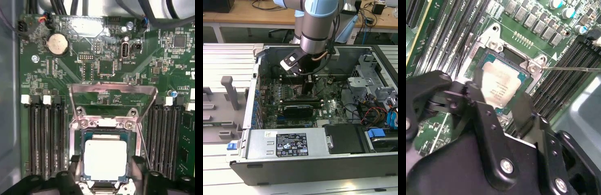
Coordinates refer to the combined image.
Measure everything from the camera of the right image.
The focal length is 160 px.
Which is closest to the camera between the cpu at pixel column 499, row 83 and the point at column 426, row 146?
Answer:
It looks like the cpu at pixel column 499, row 83 is nearer.
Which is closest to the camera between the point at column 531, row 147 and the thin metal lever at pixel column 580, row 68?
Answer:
It looks like the point at column 531, row 147 is nearer.
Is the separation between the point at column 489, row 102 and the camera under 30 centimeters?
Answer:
yes
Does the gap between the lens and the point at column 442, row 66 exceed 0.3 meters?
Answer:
no
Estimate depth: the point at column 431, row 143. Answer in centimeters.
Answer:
20.0 centimeters from the camera.
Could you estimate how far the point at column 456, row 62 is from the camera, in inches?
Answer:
Somewhere near 6.2 inches.
